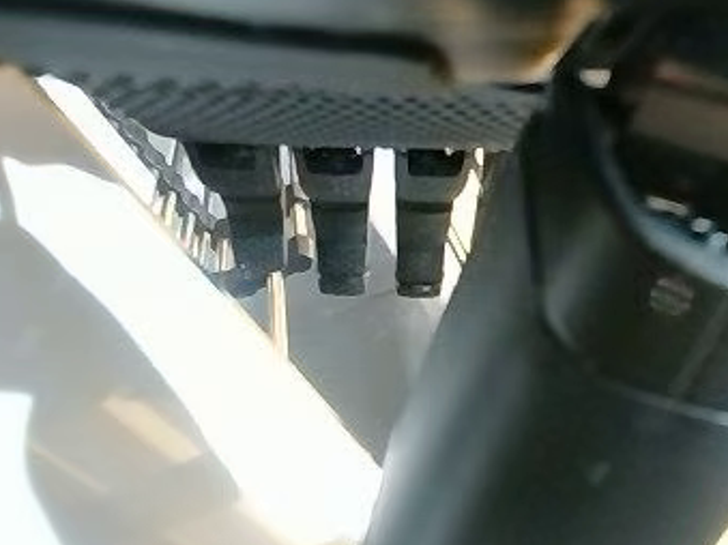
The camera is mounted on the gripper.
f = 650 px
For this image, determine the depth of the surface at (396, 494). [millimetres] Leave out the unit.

66

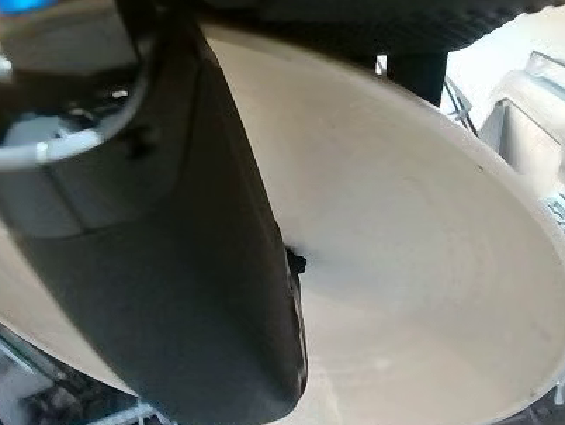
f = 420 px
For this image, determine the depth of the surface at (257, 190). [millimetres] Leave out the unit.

73

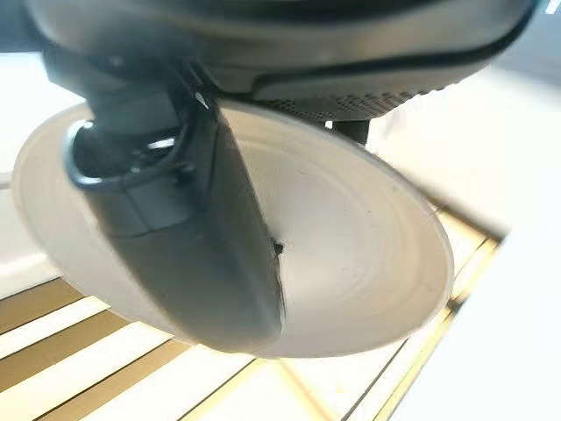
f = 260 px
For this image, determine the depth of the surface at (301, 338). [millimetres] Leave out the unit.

194

